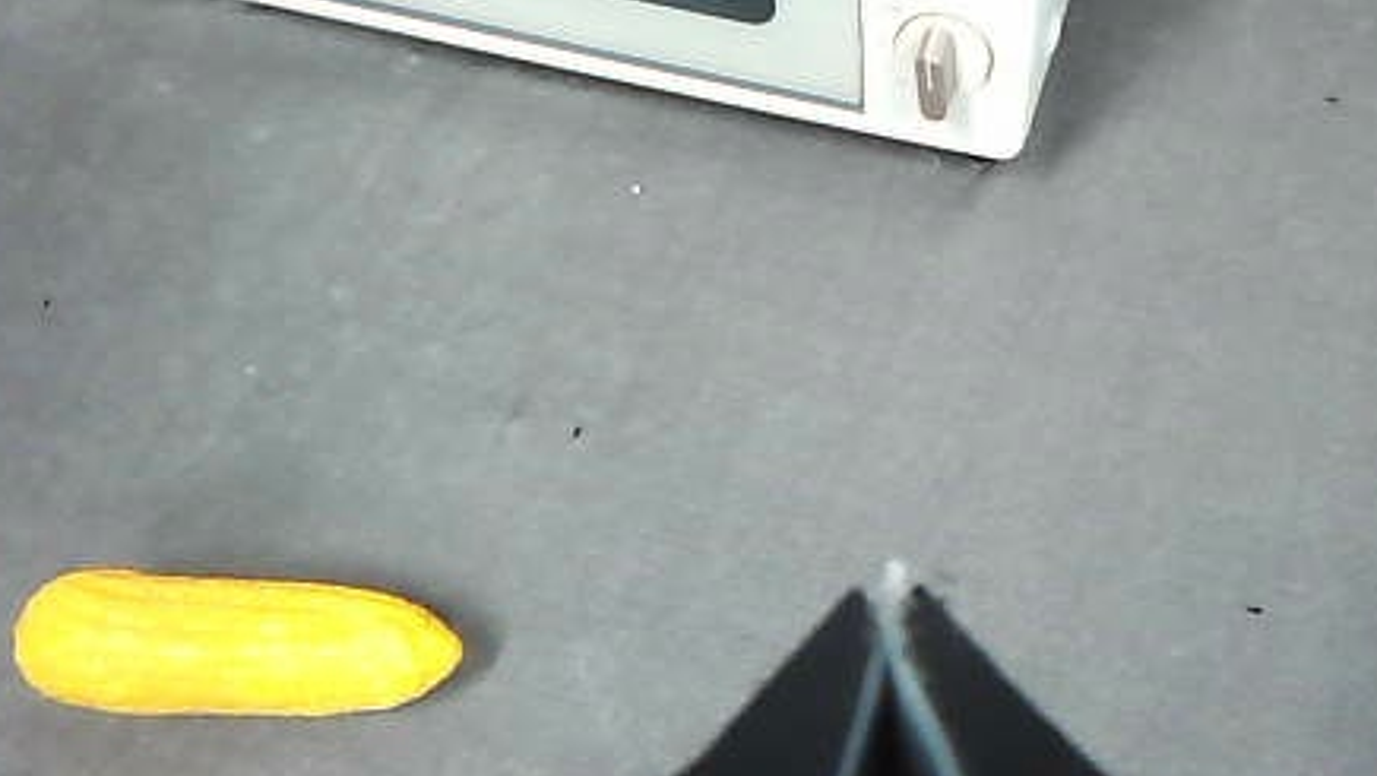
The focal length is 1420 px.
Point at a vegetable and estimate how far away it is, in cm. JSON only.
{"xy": [112, 638], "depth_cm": 43.6}
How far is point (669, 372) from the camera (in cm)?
53.9
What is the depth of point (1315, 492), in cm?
51.4
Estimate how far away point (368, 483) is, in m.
0.51
